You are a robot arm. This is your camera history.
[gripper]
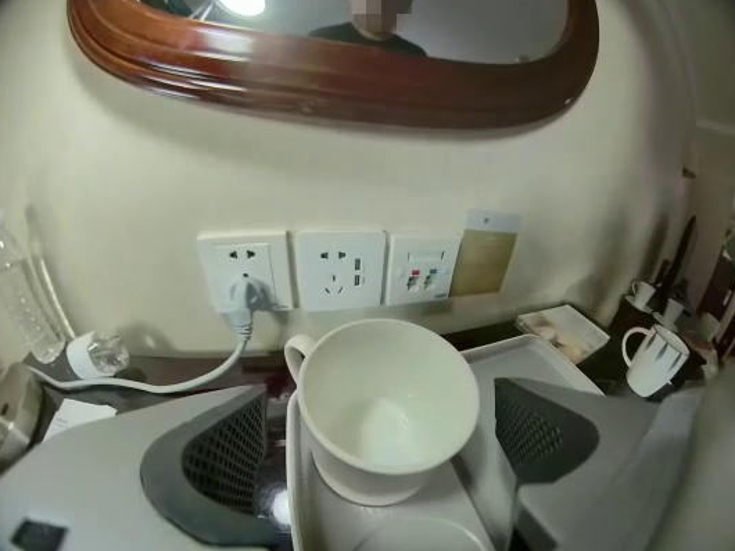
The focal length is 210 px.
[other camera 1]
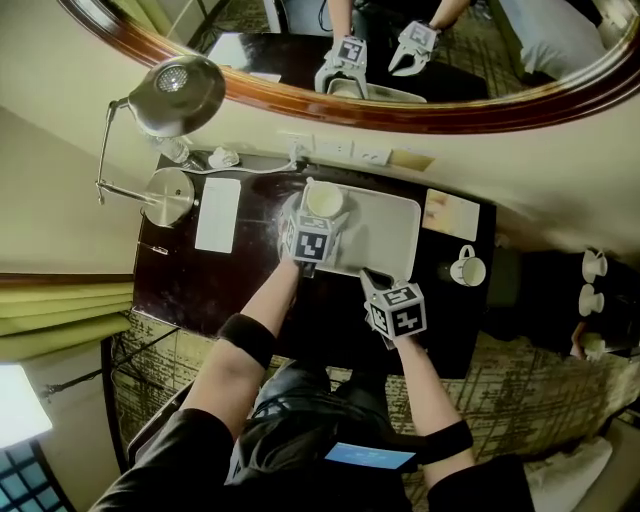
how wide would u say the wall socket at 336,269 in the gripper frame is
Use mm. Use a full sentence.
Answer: The width of the wall socket at 336,269 in the gripper frame is 91 mm.
